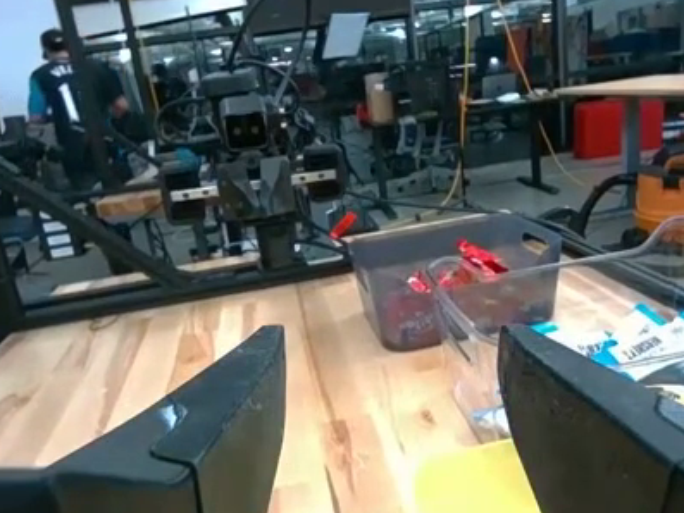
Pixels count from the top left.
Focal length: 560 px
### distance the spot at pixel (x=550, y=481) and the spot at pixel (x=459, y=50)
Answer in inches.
Roughly 141.4 inches

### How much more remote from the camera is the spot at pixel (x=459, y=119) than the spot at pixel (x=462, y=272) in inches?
Roughly 115.0 inches

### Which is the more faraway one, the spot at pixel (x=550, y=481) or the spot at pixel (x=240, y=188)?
The spot at pixel (x=240, y=188)

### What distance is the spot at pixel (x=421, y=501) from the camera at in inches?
Roughly 13.1 inches

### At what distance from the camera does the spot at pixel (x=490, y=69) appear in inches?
Roughly 135.6 inches

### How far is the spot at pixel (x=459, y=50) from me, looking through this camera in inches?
Roughly 132.9 inches

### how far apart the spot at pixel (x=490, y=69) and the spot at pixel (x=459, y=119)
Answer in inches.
Roughly 14.0 inches

